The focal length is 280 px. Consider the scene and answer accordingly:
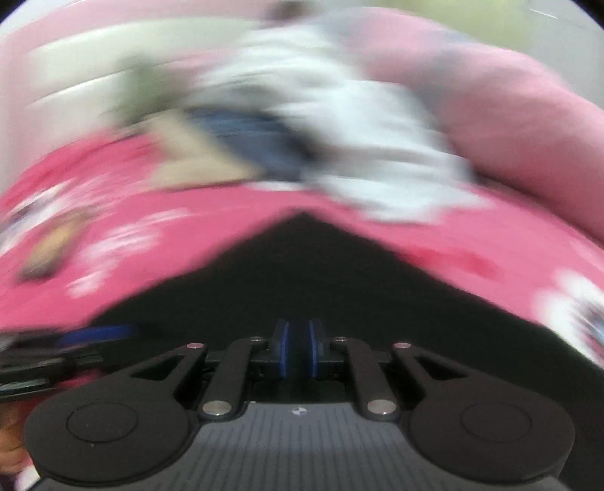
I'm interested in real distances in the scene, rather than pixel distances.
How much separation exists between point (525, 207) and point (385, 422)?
549 mm

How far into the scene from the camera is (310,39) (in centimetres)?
42.6

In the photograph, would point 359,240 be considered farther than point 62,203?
No

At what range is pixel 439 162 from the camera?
403 millimetres

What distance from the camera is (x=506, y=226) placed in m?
0.35

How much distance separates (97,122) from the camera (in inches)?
26.15

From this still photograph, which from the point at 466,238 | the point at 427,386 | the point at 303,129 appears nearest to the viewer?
the point at 427,386

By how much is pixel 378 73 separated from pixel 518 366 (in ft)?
1.69

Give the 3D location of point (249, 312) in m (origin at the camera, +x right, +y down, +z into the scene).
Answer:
(-0.039, 0.041, 0.216)

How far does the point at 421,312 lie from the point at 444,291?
4.3 cm

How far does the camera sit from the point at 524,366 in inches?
6.74

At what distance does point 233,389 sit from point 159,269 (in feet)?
0.71

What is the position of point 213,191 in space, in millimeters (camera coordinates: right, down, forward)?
(-124, -99, 389)

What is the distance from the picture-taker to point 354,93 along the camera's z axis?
0.39m

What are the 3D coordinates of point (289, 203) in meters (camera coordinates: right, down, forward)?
(-0.014, -0.075, 0.371)

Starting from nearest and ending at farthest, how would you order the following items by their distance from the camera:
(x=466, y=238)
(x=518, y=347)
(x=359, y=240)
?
(x=518, y=347), (x=359, y=240), (x=466, y=238)

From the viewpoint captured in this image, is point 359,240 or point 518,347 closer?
point 518,347

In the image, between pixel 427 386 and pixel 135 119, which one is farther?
pixel 135 119

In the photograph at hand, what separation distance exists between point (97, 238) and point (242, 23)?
115.2 centimetres

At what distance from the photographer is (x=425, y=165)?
390mm

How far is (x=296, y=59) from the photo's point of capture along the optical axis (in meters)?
0.39

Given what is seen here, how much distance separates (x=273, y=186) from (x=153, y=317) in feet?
0.90

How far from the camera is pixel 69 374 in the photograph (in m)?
0.15
